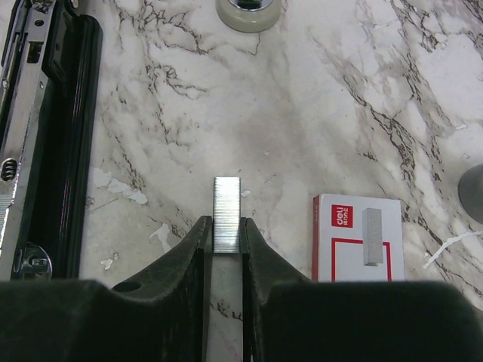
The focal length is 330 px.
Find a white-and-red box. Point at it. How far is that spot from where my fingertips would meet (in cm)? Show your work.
Where the fingertips would meet: at (228, 224), depth: about 14.9 cm
White-and-red box: at (357, 250), depth: about 14.5 cm
Ahead = object depth - fingertip depth = 14.5 - 14.9 = -0.4 cm
Right of the fingertips: about 5.7 cm
Down from the fingertips: about 1.1 cm
Total distance = sqrt(ahead^2 + right^2 + down^2) = sqrt((-0.4)^2 + 5.7^2 + 1.1^2) = 5.8 cm
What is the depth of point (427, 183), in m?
0.167
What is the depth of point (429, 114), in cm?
17.8
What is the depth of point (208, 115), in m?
0.170
